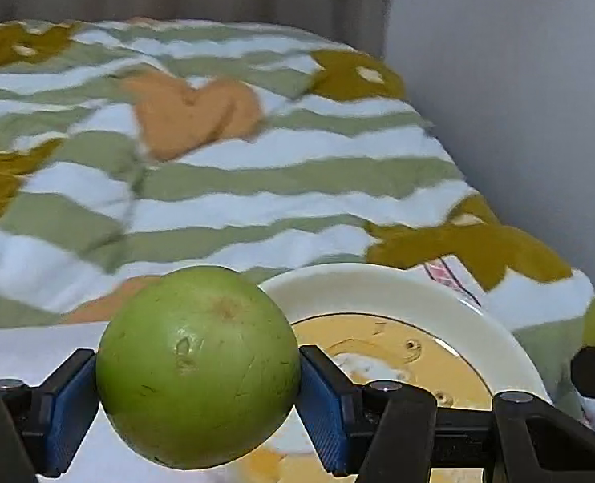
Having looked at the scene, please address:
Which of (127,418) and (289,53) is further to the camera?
(289,53)

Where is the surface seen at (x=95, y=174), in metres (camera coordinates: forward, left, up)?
(0.711, 0.248, 0.084)

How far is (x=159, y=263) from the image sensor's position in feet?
2.180

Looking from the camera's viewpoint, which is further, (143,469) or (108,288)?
(108,288)

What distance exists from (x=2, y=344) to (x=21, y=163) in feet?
1.513

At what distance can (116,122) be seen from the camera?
0.787 metres

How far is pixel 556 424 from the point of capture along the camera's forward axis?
0.318 ft

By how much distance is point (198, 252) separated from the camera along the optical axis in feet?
2.259

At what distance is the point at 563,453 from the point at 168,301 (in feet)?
0.295

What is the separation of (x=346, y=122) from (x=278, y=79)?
150 millimetres

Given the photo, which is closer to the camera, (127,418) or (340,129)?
(127,418)

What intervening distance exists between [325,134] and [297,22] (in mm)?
681

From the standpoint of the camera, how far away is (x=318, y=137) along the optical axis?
0.912 m

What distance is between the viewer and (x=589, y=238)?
0.853 m

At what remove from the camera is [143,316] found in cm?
13.3

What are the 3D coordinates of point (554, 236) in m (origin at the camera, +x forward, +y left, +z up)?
(0.929, -0.427, 0.006)

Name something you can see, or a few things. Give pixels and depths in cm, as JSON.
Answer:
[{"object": "green apple", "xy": [197, 367], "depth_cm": 12.6}]

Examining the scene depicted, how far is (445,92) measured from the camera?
118.2 centimetres
